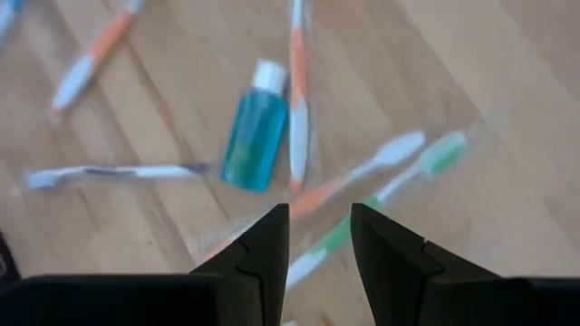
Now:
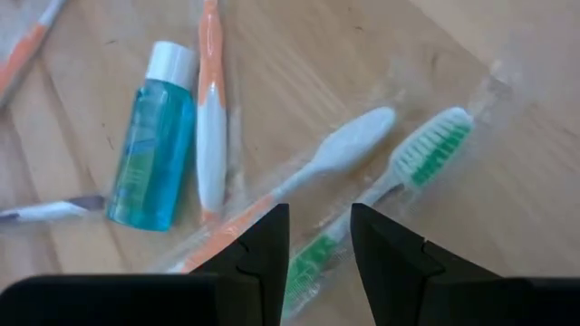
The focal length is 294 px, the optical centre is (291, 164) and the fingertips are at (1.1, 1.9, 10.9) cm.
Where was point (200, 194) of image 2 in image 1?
[291, 168]
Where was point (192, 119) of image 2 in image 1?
[285, 116]
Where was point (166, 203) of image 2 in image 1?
[263, 172]
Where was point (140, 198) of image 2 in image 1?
[251, 170]
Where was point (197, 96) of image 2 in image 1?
[287, 101]
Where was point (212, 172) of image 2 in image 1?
[299, 155]
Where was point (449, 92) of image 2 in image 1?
[456, 123]
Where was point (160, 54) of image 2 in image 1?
[266, 72]
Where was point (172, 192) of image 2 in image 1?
[270, 166]
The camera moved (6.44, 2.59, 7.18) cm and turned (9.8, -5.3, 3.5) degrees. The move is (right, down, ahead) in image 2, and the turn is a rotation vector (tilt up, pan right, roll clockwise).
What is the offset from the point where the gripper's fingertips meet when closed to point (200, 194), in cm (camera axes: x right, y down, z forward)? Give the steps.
Match in image 1: (291, 168)
Lens distortion: small
With the camera's turn undone = (291, 168) rotated by (-9.8, 5.3, -3.5) degrees = (320, 218)
Disparity in x = 320 - 200 = 120 px
Pixels from centre = 320 - 291 = 29 px
Depth = (focal length * move right - pixels from centre * move ahead) / disparity = (294 * 6.44 - 29 * 7.18) / 120 = (1893.36 - 208.22) / 120 = 1685.14 / 120 = 14.0 cm
Right of the camera = (x - centre x) * depth / focal length = (200 - 291) * 14.0 / 294 = -4.3 cm
Down from the camera = (y - centre y) * depth / focal length = (194 - 164) * 14.0 / 294 = 1.4 cm
Offset = (right, down, depth) - fingertips = (-4.3, 1.4, 14.0) - (1.1, 1.9, 10.9) = (-5.4, -0.5, 3.1) cm
Is that point where the fingertips would close? no
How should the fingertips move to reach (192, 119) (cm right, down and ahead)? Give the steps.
Match in image 1: (285, 116)
Lens distortion: small
With the camera's turn undone = (285, 116) rotated by (-9.8, 5.3, -3.5) degrees = (311, 166)
Disparity in x = 311 - 192 = 119 px
Pixels from centre = 311 - 291 = 20 px
Depth = (focal length * move right - pixels from centre * move ahead) / disparity = (294 * 6.44 - 20 * 7.18) / 119 = (1893.36 - 143.6) / 119 = 1749.76 / 119 = 14.7 cm
Right of the camera = (x - centre x) * depth / focal length = (192 - 291) * 14.7 / 294 = -5.0 cm
Down from the camera = (y - centre y) * depth / focal length = (119 - 164) * 14.7 / 294 = -2.2 cm
Offset = (right, down, depth) - fingertips = (-5.0, -2.2, 14.7) - (1.1, 1.9, 10.9) = (-6.1, -4.1, 3.8) cm
Is that point where the fingertips would close? no
